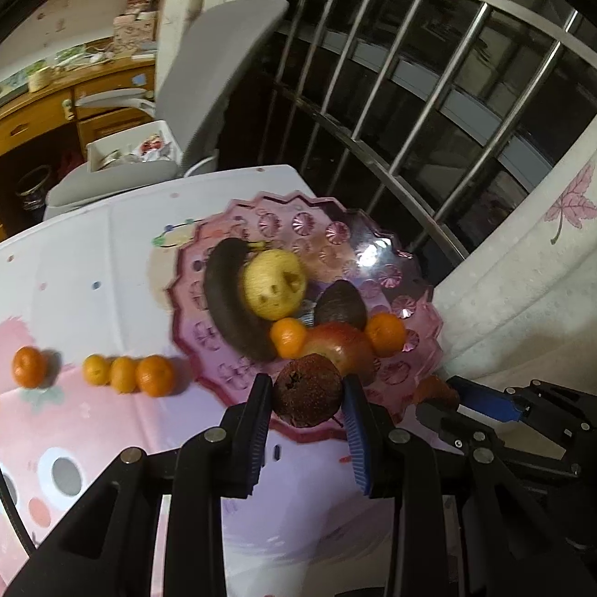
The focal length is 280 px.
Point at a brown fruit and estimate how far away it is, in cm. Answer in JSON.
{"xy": [307, 396], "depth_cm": 11.1}
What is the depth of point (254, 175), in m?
0.430
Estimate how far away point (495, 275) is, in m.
0.210
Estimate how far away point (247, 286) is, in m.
0.266
